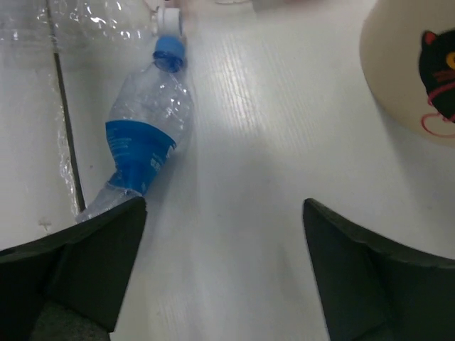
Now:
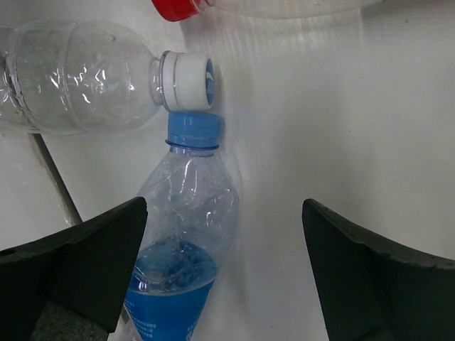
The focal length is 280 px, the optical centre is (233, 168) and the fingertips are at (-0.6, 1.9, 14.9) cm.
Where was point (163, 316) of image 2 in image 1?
[137, 134]
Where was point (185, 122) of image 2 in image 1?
[166, 40]
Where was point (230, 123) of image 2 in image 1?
[190, 60]
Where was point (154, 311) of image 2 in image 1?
[132, 129]
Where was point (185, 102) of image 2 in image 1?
[168, 26]
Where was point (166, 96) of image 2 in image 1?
[158, 20]
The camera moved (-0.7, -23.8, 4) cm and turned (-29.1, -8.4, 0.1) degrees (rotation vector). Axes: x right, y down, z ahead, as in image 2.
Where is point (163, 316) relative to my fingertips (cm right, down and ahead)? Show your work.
Match in image 1: (137, 134)
Lens distortion: small
Corrected for the turn = (137, 134) rotated by (29.1, 8.4, -0.1) degrees = (166, -30)
Parallax in y = -30 - 316 = -346 px
Pixels from centre = -30 - 168 = -198 px
Depth = (focal length × move down - pixels from centre × move ahead) / parallax = (280 × (-23.8) - (-198) × 4) / (-346) = (-6664 - (-792)) / (-346) = -5872 / (-346) = 17.0 cm
Right of the camera = (x - centre x) × depth / focal length = (163 - 233) × 17.0 / 280 = -4.2 cm
Down from the camera = (y - centre y) × depth / focal length = (316 - 168) × 17.0 / 280 = 9.0 cm
From the fingertips = (right, down, depth) - fingertips = (-4.2, 9.0, 17.0) - (-0.6, 1.9, 14.9) = (-3.6, 7.1, 2.1) cm
Would closing now pinch that exact spot? no
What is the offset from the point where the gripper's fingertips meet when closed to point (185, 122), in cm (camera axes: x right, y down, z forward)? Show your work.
Match in image 1: (166, 40)
Lens distortion: small
Corrected for the turn = (166, 40) rotated by (29.1, 8.4, -0.1) degrees = (185, -202)
Parallax in y = -202 - 122 = -324 px
Pixels from centre = -202 - 168 = -370 px
Depth = (focal length × move down - pixels from centre × move ahead) / parallax = (280 × (-23.8) - (-370) × 4) / (-324) = (-6664 - (-1480)) / (-324) = -5184 / (-324) = 16.0 cm
Right of the camera = (x - centre x) × depth / focal length = (185 - 233) × 16.0 / 280 = -2.7 cm
Down from the camera = (y - centre y) × depth / focal length = (122 - 168) × 16.0 / 280 = -2.6 cm
From the fingertips = (right, down, depth) - fingertips = (-2.7, -2.6, 16.0) - (-0.6, 1.9, 14.9) = (-2.1, -4.5, 1.1) cm
Would closing now pinch that exact spot? no
